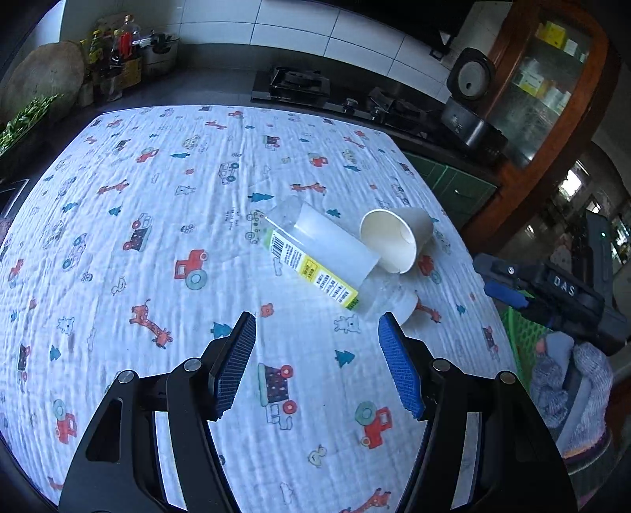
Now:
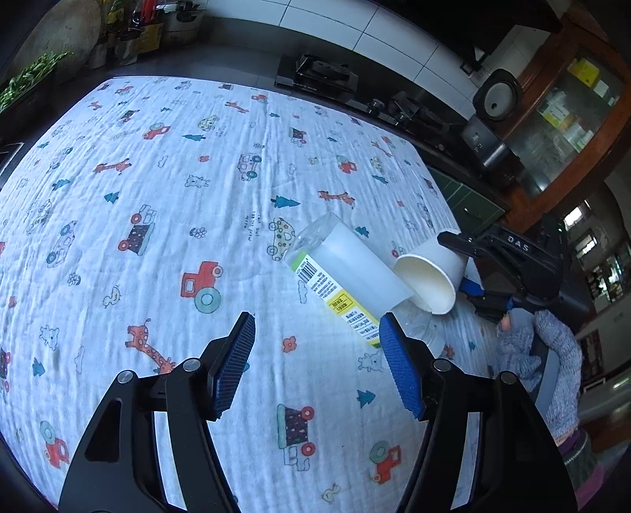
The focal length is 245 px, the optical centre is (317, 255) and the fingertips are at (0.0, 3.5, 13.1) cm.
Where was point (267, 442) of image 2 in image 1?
[249, 400]
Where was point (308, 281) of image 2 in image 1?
[280, 255]
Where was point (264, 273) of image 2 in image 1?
[242, 254]
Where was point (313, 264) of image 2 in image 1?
[280, 238]
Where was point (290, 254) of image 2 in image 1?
[265, 236]
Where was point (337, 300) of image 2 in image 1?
[305, 267]
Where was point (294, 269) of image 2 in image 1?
[268, 248]
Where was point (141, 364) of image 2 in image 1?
[142, 335]
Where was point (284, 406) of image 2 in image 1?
[264, 364]
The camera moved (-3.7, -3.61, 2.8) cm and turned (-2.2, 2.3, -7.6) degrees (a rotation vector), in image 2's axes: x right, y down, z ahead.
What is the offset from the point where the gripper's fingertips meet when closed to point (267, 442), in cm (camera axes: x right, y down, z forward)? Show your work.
Same point in image 1: (249, 400)
Lens distortion: too large to triangulate
Depth ≈ 13.3 cm
Right of the camera ≈ -3.6 cm
Down from the camera ≈ 13.4 cm
From the fingertips = (right, down, depth) − fingertips = (-3.6, 13.4, 13.3) − (0.0, 3.5, 13.1) = (-3.6, 9.9, 0.2) cm
Would the fingertips close on that exact spot? no
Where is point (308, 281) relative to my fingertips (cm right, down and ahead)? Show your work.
Same point in image 1: (280, 255)
Lens distortion: small
With the camera's turn undone = (280, 255) rotated by (2.2, -2.3, 7.6) degrees = (271, 240)
Disparity in y = 240 − 281 = -41 px
Pixels from centre = 240 − 255 = -15 px
Depth = (focal length × move down − pixels from centre × move ahead) / disparity = (245 × (-3.61) − (-15) × 2.8) / (-41) = (-884.45 − (-42)) / (-41) = -842.45 / (-41) = 20.5 cm
Right of the camera = (x − centre x) × depth / focal length = (308 − 317) × 20.5 / 245 = -0.8 cm
Down from the camera = (y − centre y) × depth / focal length = (281 − 255) × 20.5 / 245 = 2.2 cm
From the fingertips = (right, down, depth) − fingertips = (-0.8, 2.2, 20.5) − (0.0, 3.5, 13.1) = (-0.8, -1.3, 7.4) cm
Would the fingertips close on that exact spot? no
